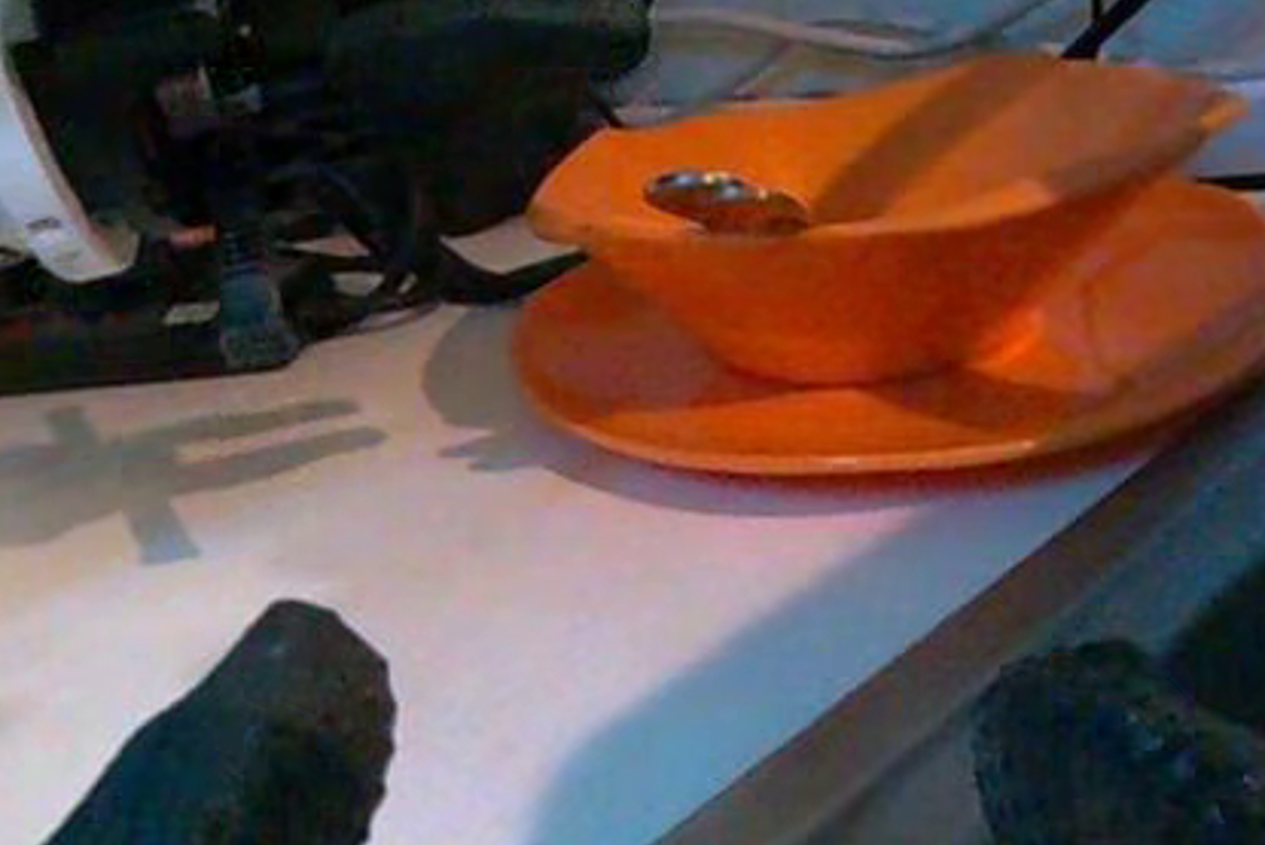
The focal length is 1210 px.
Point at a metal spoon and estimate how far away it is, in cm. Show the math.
Position in the image: (714, 196)
Edge pixels: (647, 195), (802, 207)
Size in pixels = sqrt((802 - 647)**2 + (207 - 195)**2) = 155 px
Actual size ~ 3.1 cm
Distance = focal length * actual size / size in pixels = 1210 * 3.1 / 155 = 24.2 cm
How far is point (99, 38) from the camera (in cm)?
21.9
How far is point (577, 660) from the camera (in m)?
0.246
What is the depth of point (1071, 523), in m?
0.252
